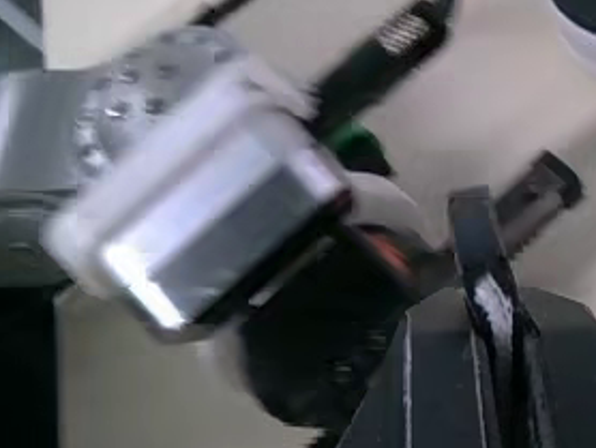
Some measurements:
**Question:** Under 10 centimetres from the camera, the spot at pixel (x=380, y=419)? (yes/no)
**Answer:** yes

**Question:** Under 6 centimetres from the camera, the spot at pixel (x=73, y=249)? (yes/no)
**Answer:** no

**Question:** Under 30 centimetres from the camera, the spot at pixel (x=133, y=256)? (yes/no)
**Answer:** yes

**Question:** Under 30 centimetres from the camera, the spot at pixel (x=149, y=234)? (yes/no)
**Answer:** yes

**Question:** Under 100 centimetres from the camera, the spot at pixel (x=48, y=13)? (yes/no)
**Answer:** yes

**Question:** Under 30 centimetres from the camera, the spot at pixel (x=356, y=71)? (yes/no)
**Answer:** yes

